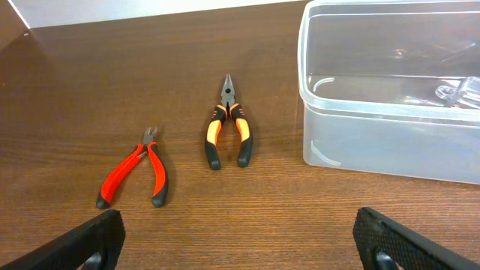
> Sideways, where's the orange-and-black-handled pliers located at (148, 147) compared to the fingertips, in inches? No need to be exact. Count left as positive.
4
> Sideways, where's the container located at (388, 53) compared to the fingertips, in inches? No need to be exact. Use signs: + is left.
-8
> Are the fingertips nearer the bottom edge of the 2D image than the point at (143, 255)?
no
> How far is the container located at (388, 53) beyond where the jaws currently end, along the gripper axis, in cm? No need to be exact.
26
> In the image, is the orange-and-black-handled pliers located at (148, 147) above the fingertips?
yes
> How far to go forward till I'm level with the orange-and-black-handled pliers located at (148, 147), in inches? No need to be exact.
7
